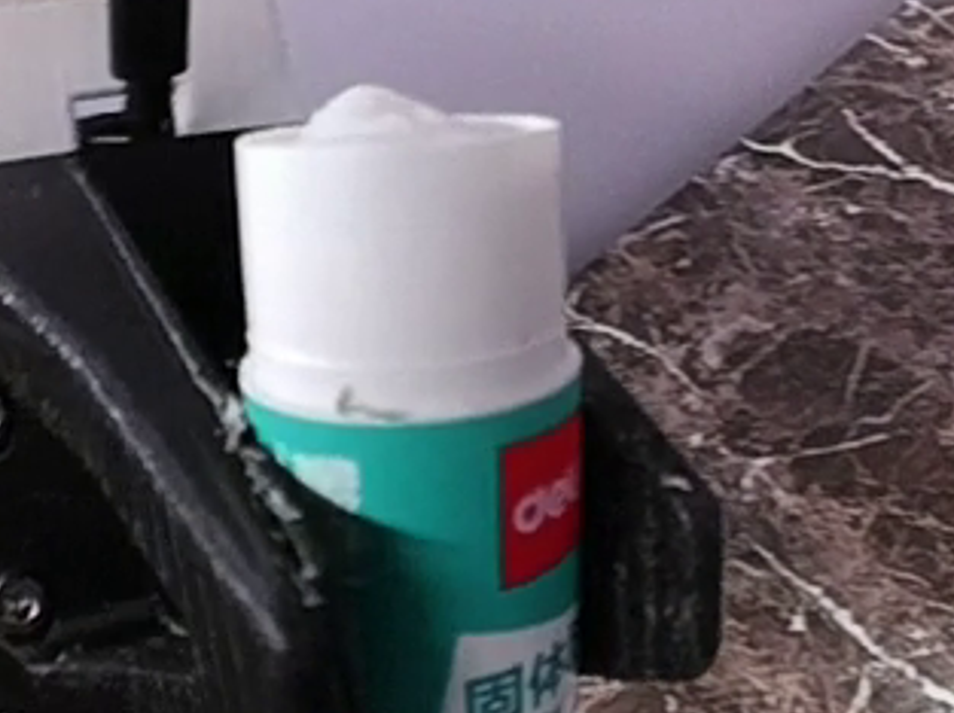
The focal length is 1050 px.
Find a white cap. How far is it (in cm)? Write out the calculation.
Position in the image: (397, 217)
Edge pixels: (246, 259), (566, 246)
Span in the image = sqrt((566 - 246)^2 + (259 - 246)^2) = 320 px
Real span: about 2.0 cm
Depth = focal length * real span / span in the image = 1050 * 2.0 / 320 = 6.6 cm
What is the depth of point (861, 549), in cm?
39.7
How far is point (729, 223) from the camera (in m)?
0.589
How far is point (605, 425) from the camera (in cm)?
7.5
